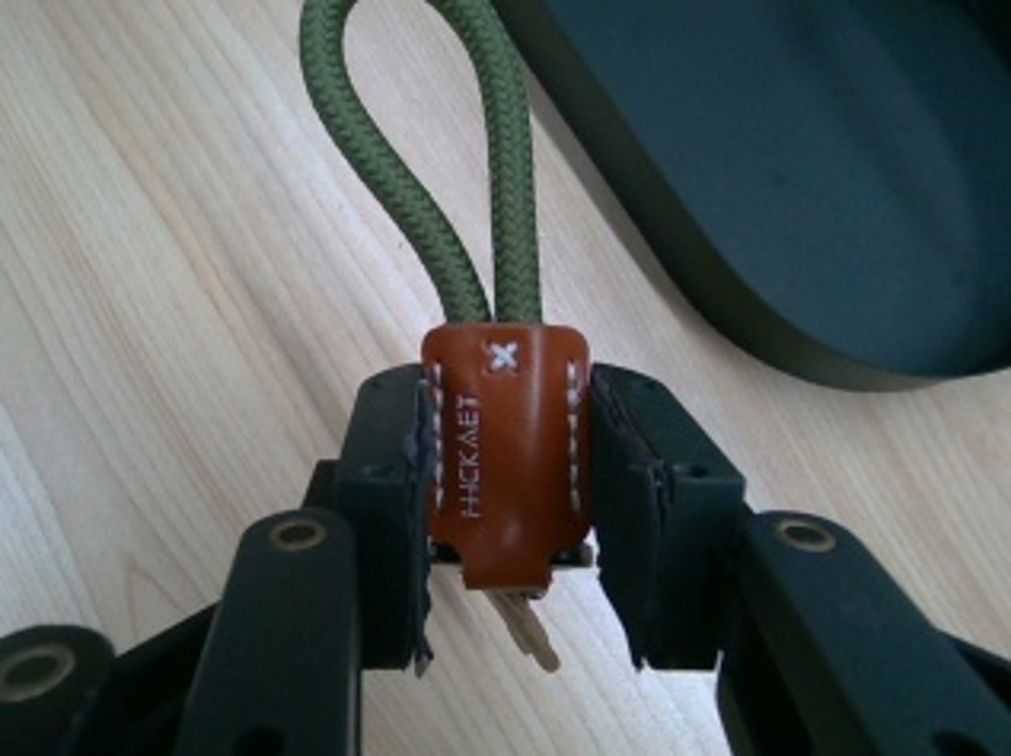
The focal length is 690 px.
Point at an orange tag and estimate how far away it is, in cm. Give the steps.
Location: (508, 371)
Edge pixels: (505, 323), (505, 588)
Span in the image = 588 - 323 = 265 px
Real span ~ 3.7 cm
Distance = focal length * real span / span in the image = 690 * 3.7 / 265 = 9.6 cm
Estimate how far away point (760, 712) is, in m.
0.068
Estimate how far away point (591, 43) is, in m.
0.232
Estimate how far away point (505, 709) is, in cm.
19.4
